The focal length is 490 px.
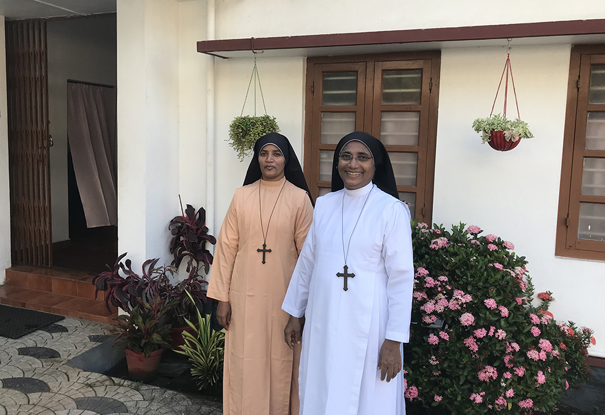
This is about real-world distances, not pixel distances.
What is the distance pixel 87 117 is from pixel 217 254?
14.9 feet

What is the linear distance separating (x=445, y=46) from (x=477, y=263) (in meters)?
1.79

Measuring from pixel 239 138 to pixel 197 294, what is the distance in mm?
1427

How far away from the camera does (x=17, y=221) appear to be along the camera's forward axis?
5863 millimetres

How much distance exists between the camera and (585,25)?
3.35 meters

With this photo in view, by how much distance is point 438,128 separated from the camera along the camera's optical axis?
4.11 m

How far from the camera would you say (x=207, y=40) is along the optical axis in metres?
4.52

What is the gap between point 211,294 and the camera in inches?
126

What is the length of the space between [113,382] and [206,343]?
0.77 m

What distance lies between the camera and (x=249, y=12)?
4.53m

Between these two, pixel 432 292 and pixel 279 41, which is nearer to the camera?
pixel 432 292

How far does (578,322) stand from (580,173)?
1.15m

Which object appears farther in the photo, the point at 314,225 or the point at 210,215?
the point at 210,215

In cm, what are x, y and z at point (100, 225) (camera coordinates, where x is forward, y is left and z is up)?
(669, 274, -24)

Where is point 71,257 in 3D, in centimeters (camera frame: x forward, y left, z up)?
(624, 293, -63)

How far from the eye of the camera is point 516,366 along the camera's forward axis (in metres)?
3.02

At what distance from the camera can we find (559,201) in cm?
383

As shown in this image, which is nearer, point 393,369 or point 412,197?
point 393,369

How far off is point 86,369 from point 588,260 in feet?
13.5

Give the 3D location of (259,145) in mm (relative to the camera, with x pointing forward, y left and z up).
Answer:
(3090, 272, 388)

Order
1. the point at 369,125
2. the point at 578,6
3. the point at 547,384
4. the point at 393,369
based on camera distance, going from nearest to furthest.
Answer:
the point at 393,369 → the point at 547,384 → the point at 578,6 → the point at 369,125

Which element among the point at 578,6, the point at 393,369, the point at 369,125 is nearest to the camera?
the point at 393,369

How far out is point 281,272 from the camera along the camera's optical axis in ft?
10.0
